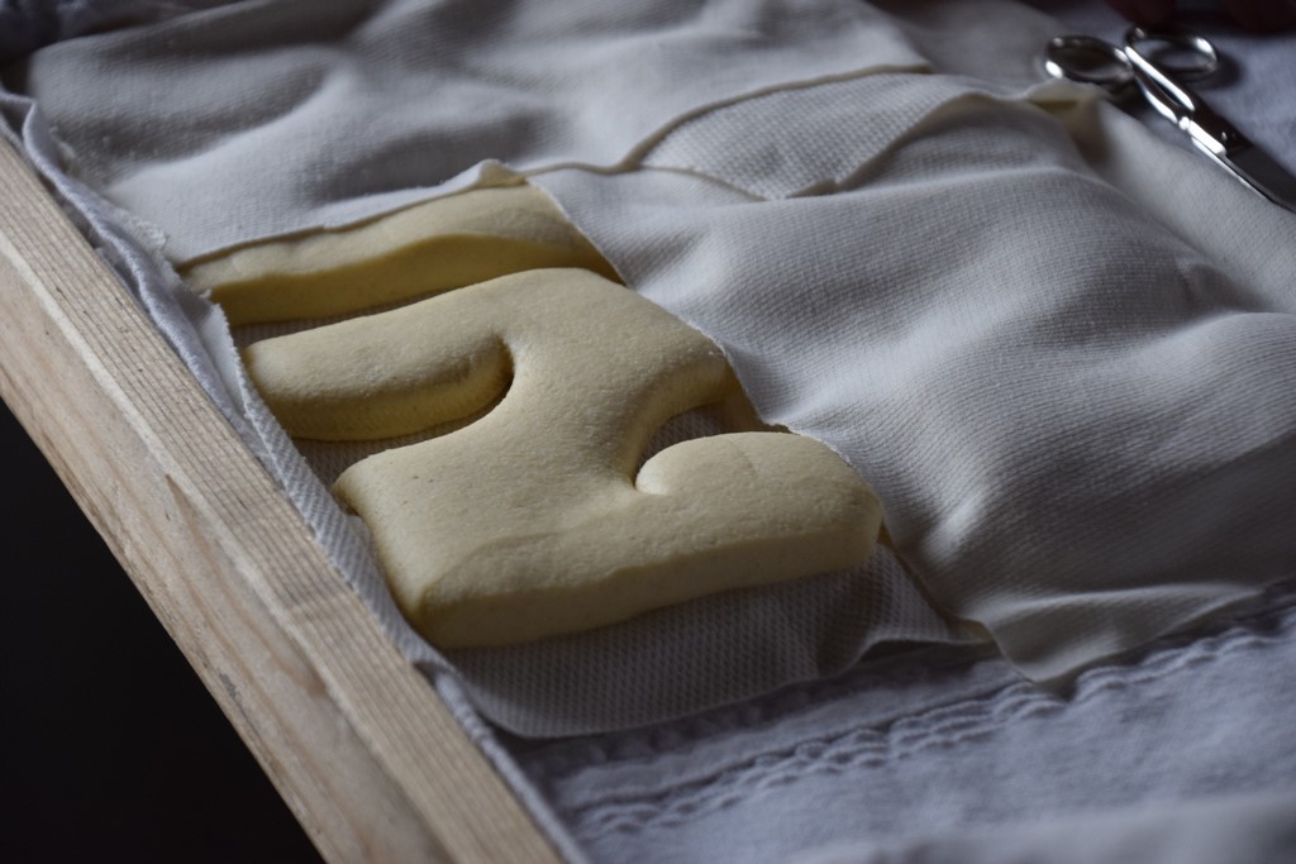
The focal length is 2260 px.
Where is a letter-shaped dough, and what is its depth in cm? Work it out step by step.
Pixel: (556, 462)
Edge pixels: (256, 378), (872, 539)
Span in the image = sqrt((872 - 256)**2 + (539 - 378)**2) = 637 px
True span ~ 16.5 cm
Distance = focal length * true span / span in the image = 2260 * 16.5 / 637 = 58.5 cm
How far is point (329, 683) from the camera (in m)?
0.514
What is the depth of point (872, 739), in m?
0.551
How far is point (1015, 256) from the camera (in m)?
0.670
